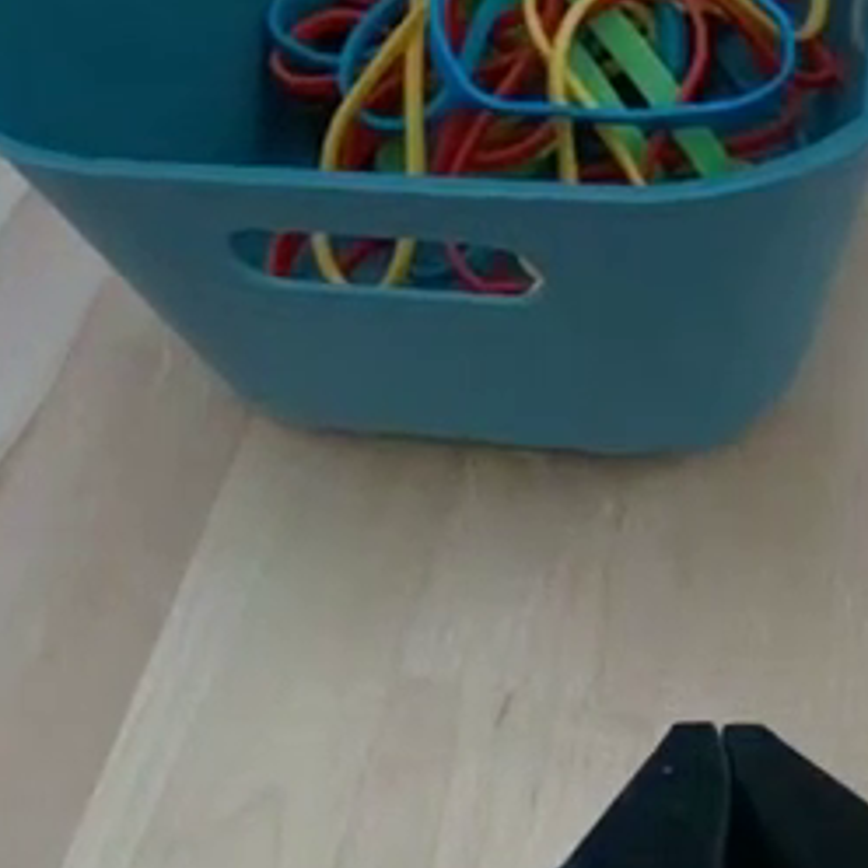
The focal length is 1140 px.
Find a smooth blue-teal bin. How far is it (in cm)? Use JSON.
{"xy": [99, 57], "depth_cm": 19.9}
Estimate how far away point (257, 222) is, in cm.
15.8
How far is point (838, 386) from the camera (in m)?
0.22
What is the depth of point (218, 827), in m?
0.19
